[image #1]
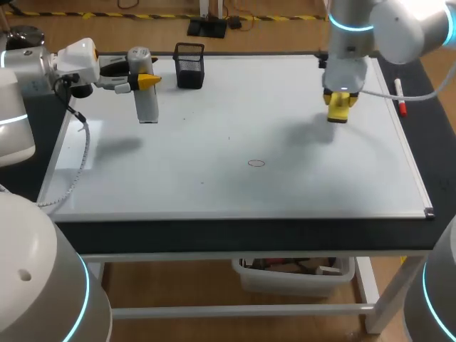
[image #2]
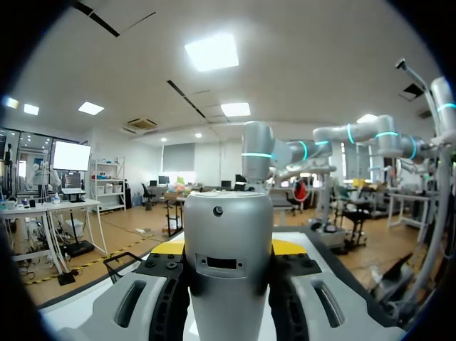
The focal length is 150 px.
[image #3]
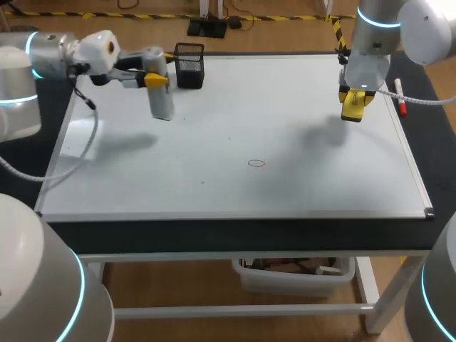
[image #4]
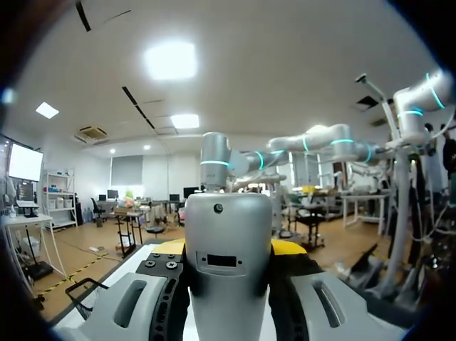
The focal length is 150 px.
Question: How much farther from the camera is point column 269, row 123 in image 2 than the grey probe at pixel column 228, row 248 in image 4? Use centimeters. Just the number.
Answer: 383

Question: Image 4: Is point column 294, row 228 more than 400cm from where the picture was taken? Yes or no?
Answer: No.

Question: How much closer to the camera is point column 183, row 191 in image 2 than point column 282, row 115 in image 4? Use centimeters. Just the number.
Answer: 78

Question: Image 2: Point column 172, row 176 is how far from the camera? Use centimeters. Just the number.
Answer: 545

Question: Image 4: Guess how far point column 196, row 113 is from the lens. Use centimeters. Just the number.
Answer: 292

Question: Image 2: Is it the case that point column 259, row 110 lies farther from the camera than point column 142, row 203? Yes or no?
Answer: No.

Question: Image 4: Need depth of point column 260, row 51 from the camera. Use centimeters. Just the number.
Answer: 136

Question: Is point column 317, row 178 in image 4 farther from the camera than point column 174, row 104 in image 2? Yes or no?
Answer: Yes.

